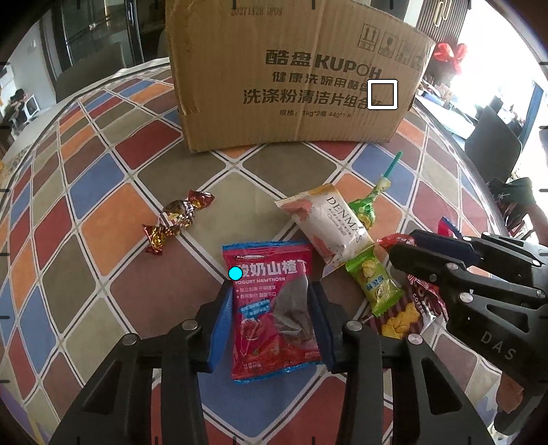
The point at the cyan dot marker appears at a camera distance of twelve centimetres.
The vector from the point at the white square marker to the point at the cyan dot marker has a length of twenty centimetres.
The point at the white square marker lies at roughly fifteen centimetres from the camera.
